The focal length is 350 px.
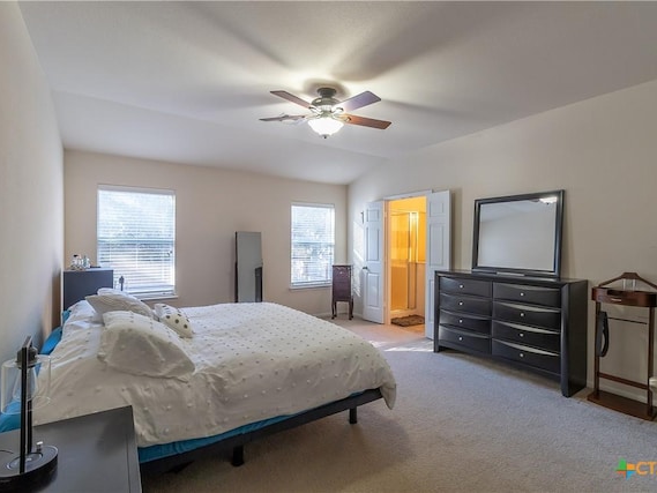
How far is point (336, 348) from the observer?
7.86ft

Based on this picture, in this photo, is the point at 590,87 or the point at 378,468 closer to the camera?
the point at 378,468

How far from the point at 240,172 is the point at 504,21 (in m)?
4.25

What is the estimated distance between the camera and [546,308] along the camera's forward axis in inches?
125

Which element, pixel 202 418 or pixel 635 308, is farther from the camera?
pixel 635 308

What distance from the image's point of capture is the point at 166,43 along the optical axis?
248 centimetres

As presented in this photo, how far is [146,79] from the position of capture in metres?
3.05

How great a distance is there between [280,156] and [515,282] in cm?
360

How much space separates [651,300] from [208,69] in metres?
3.99

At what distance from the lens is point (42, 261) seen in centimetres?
283

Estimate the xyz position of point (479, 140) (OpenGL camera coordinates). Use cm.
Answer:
(191, 134, -426)

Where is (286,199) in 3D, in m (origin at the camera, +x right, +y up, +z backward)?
(-0.71, 0.82, -6.01)

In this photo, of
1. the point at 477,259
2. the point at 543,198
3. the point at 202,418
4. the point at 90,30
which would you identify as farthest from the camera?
the point at 477,259

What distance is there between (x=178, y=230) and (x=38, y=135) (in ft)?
8.25

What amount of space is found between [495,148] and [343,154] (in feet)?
7.31

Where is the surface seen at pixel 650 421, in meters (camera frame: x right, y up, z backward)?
(2.50, -1.36, -2.56)

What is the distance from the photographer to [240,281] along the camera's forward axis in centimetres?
538

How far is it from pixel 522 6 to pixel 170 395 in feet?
9.77

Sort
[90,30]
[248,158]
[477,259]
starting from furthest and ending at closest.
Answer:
[248,158], [477,259], [90,30]

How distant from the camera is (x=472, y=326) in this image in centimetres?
387

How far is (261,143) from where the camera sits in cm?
483

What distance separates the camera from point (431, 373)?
3.60 m
